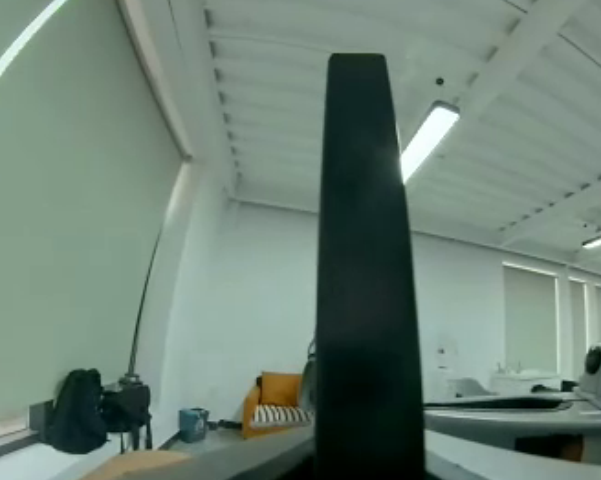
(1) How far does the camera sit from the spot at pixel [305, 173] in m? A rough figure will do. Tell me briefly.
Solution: Roughly 3.1 metres from the viewpoint.
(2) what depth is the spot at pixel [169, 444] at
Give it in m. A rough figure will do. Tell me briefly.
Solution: That's 2.0 metres.
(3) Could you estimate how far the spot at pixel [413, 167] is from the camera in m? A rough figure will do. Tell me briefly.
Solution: Roughly 2.1 metres from the viewpoint.
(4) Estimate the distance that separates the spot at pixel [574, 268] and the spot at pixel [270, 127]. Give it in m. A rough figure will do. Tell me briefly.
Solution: Approximately 5.6 metres.
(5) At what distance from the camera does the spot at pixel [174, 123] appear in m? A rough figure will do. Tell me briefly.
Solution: Somewhere near 2.1 metres.
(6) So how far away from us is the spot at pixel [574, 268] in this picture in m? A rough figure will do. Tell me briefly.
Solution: About 3.7 metres from the camera.
